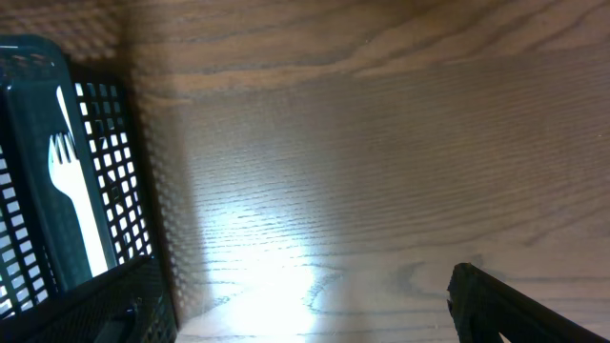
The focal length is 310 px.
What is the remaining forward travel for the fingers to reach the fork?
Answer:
Around 0.166 m
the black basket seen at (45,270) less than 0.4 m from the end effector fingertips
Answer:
Yes
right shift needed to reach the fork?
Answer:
No
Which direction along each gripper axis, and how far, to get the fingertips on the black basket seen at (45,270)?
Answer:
Left by 0.234 m; down by 0.127 m; forward by 0.142 m
